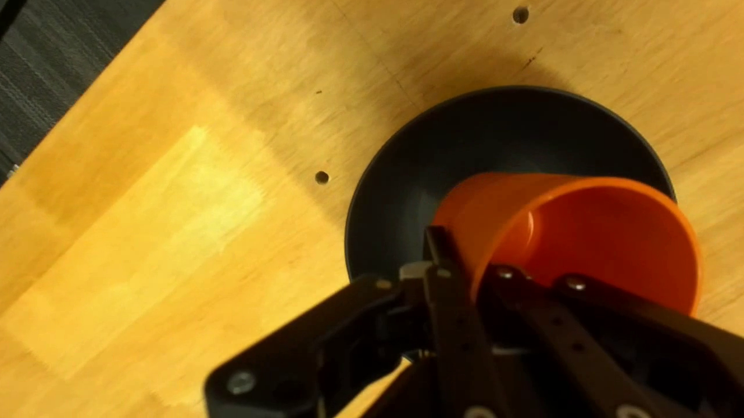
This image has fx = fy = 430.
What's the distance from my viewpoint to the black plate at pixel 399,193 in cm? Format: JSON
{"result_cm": 26.0}
